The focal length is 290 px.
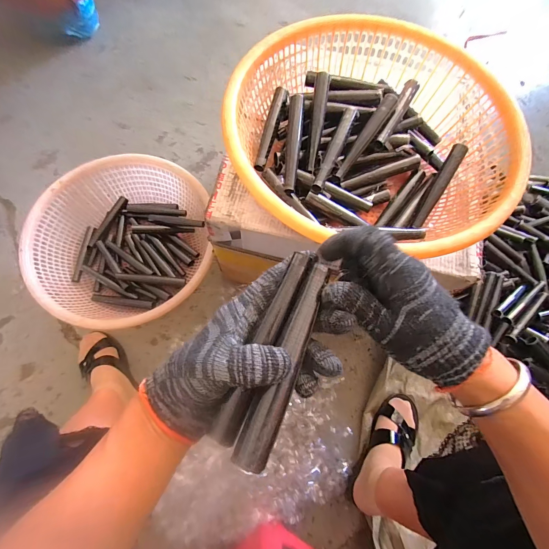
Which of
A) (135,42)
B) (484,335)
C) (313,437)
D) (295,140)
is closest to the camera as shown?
(484,335)

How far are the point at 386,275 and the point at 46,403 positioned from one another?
0.76m

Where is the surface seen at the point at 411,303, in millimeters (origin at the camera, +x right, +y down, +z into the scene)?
(94, 20, 201)

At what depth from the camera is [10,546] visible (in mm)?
174

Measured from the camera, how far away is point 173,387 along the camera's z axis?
0.670 ft

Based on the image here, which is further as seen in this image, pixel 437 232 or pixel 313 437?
pixel 313 437

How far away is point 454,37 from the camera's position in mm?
1023

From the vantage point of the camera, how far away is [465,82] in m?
0.46

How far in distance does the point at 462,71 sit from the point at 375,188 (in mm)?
216

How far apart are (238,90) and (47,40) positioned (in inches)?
38.43

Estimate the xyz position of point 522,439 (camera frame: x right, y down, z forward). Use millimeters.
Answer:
(166, 110, 196)

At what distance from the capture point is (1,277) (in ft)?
2.37

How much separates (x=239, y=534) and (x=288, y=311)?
565 millimetres

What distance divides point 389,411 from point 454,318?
0.52m

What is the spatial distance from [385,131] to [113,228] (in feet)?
2.20

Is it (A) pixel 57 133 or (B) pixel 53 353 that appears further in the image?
(A) pixel 57 133

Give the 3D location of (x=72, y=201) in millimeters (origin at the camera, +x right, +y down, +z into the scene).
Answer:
(-481, -173, 700)

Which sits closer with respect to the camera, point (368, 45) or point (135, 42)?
point (368, 45)

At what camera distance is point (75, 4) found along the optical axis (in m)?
0.87

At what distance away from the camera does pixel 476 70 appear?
1.437 feet

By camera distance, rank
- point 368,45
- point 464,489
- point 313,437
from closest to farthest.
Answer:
point 464,489
point 368,45
point 313,437

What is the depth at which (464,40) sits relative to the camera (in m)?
1.02

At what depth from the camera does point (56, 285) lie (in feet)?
2.12
